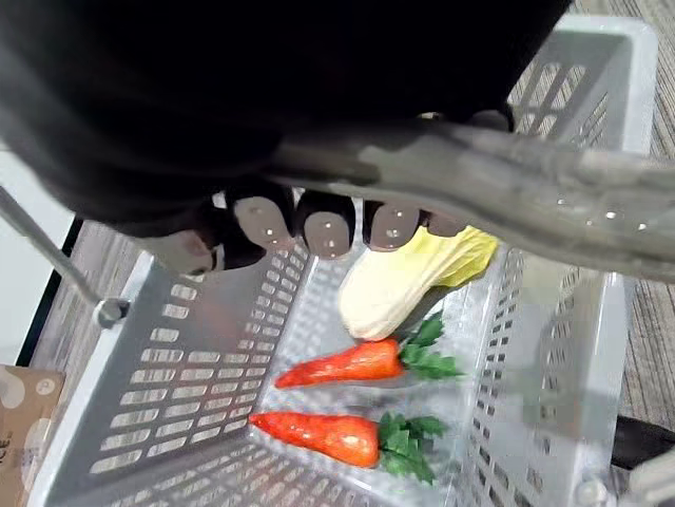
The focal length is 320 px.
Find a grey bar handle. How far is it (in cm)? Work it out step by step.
Location: (596, 210)
Edge pixels: (473, 224), (491, 130)
Size in pixels = √((491 - 473)² + (224 - 130)²) = 96 px
Actual size ≈ 1.9 cm
Distance from the camera = focal length × actual size / size in pixels = 320 × 1.9 / 96 = 6.3 cm
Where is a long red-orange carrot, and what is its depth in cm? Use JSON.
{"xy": [343, 437], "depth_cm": 27.0}
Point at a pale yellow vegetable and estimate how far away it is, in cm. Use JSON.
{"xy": [385, 284], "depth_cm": 27.1}
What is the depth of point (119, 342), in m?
0.186
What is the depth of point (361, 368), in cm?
28.5
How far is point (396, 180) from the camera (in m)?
0.068
